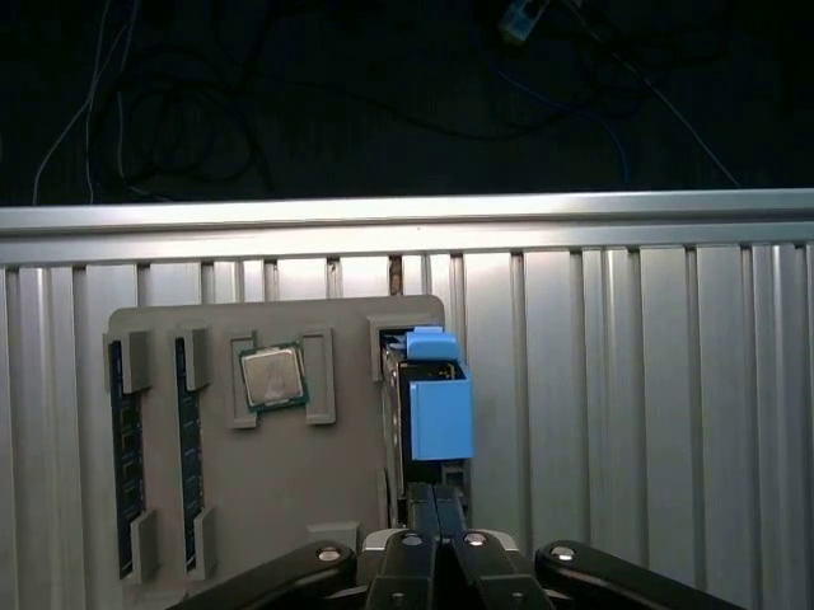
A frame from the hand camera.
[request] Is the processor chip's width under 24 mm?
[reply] No.
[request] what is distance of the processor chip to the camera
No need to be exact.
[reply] 302 mm.
